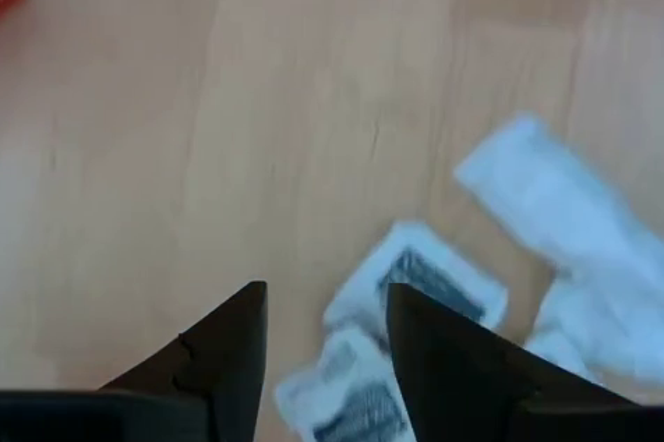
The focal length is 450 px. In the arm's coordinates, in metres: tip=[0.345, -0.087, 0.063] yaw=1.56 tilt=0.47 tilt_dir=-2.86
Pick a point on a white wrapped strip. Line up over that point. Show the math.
White wrapped strip: pixel (582, 243)
Going straight down, the gripper lands at: (326, 290)
Gap right in the picture ≈ 0.099 m
Gap up in the picture ≈ 0.018 m
Picture right, in the arm's axes = (cos(yaw), sin(yaw)) = (cos(1.56), sin(1.56)) = (0.011, 1.000)
Picture up, in the arm's axes = (-sin(yaw), cos(yaw)) = (-1.000, 0.011)
Move = gap right × picture right + gap up × picture up = 0.099 × (0.011, 1.000) + 0.018 × (-1.000, 0.011) = (-0.017, 0.099) m
Goal = tip + move = (0.345, -0.087) + (-0.017, 0.099) = (0.328, 0.012) m
Distance to move = √((-0.017)² + 0.099²) = 0.100 m
Lined up before moving (within 0.02 m)? 0.100 ≥ 0.02, so no
